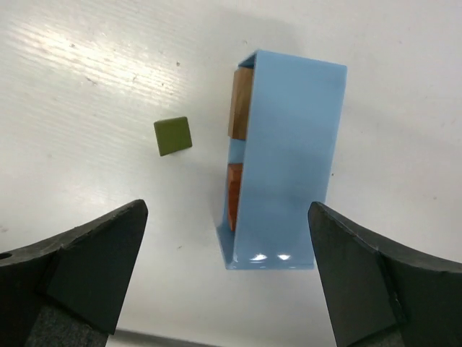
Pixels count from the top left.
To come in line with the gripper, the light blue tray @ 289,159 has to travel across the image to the left.
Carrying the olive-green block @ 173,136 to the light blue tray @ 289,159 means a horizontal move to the right in the frame.
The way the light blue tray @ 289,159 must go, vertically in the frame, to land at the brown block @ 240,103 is up.
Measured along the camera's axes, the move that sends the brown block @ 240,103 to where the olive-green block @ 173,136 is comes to 0.06 m left, 0.03 m down and 0.01 m forward.
